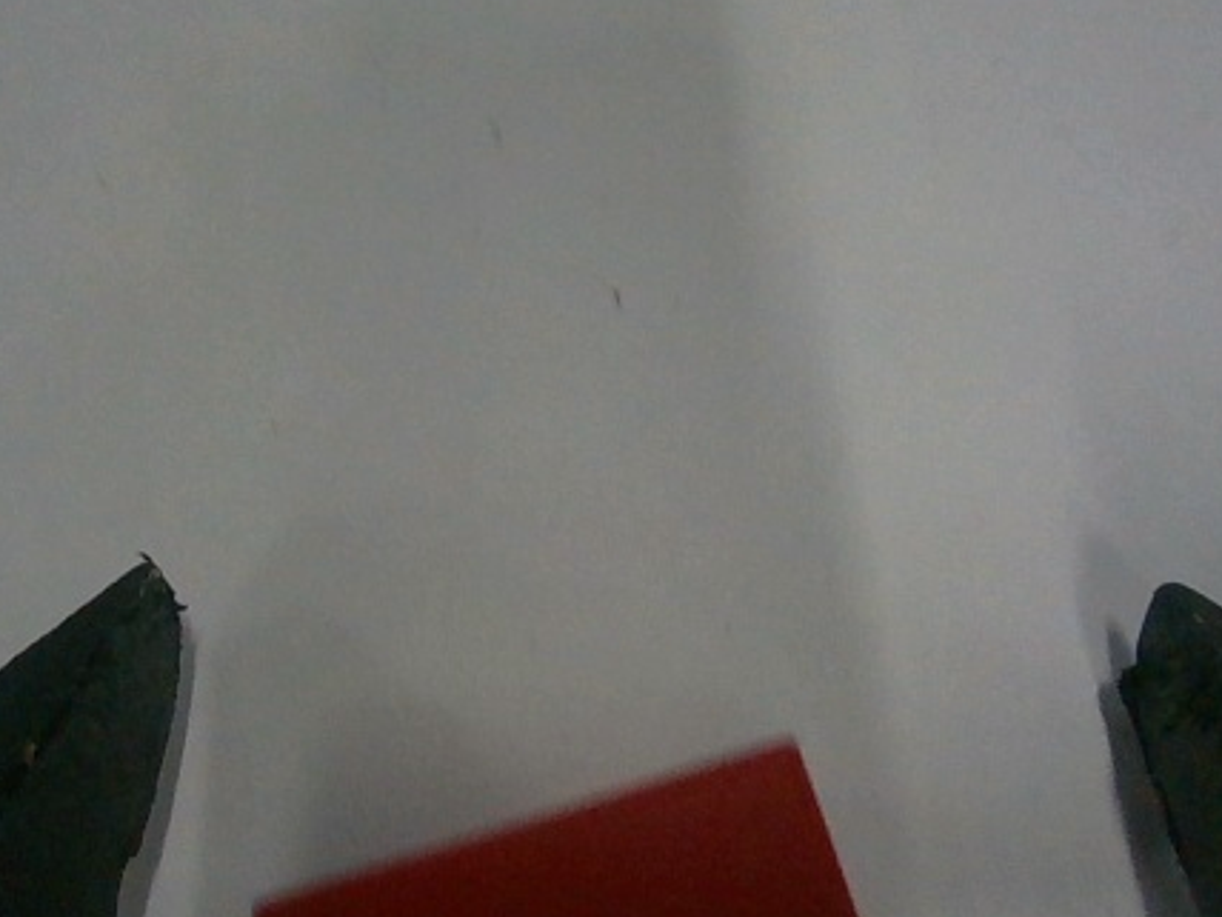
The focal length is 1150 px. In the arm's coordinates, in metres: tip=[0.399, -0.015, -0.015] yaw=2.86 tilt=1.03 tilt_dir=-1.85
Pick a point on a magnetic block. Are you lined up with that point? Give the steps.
Magnetic block: at (572, 907)
Where the gripper would land if lowered straight down: (649, 635)
Error right in the image ≈ -0.007 m
Error up in the image ≈ -0.025 m
Image right, in the arm's axes = (cos(yaw), sin(yaw)) = (cos(2.86), sin(2.86)) = (-0.961, 0.278)
Image up, in the arm's axes = (-sin(yaw), cos(yaw)) = (-0.278, -0.961)
Move = error right * image right + error up * image up = -0.007 * (-0.961, 0.278) + (-0.025) * (-0.278, -0.961) = (0.014, 0.022) m
Goal = tip + move = (0.399, -0.015) + (0.014, 0.022) = (0.413, 0.007) m
Distance to move = sqrt(0.014^2 + 0.022^2) = 0.026 m
Lined up (within 0.02 m)? 0.026 >= 0.02, so no
